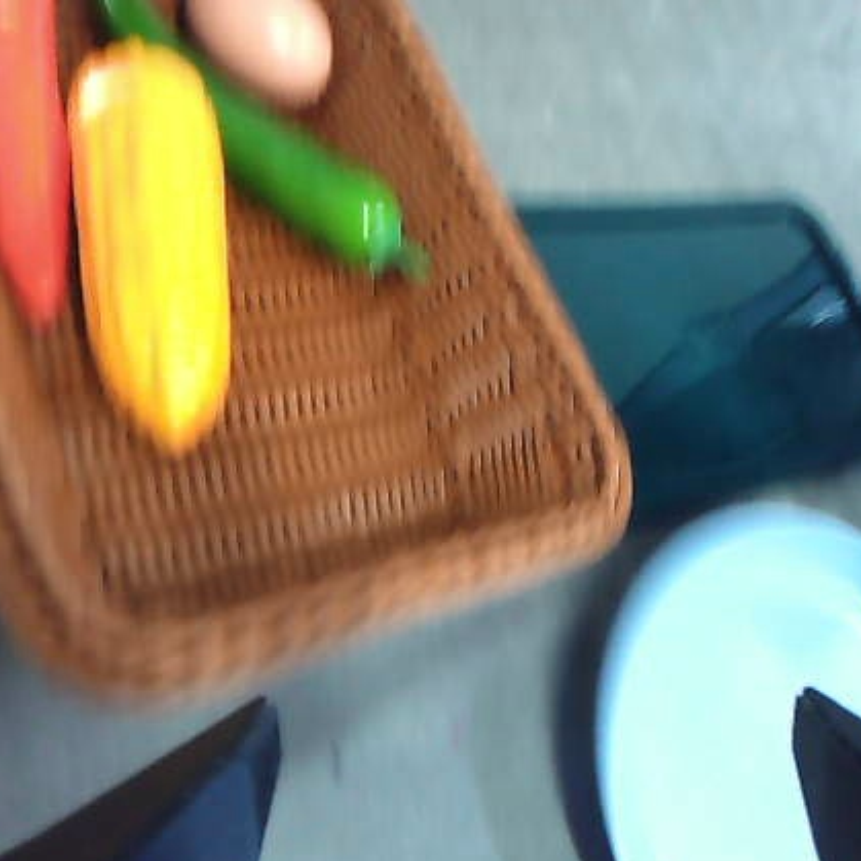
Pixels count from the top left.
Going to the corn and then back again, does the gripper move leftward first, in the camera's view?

yes

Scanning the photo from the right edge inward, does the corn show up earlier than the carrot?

yes

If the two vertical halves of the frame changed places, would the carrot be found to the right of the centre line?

yes

